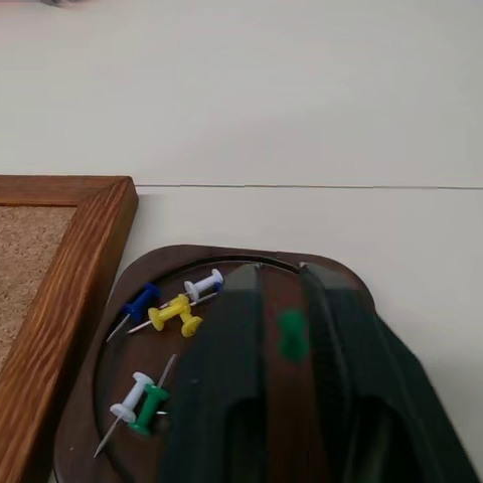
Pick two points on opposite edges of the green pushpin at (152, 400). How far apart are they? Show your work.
Real size ~ 2.5 cm
Opposite edges: (137, 432), (176, 354)
Size in the image = sqrt((176 - 137)**2 + (432 - 354)**2) = 87 px
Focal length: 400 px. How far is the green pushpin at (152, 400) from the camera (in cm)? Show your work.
Depth = focal length * real size / size in the image = 400 * 2.5 / 87 = 11.5 cm
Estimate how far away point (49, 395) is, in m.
0.115
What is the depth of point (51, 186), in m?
0.177
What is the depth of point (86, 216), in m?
0.161
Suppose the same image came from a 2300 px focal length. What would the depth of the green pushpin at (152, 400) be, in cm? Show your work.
Depth = focal length * real size / size in the image = 2300 * 2.5 / 87 = 66.1 cm
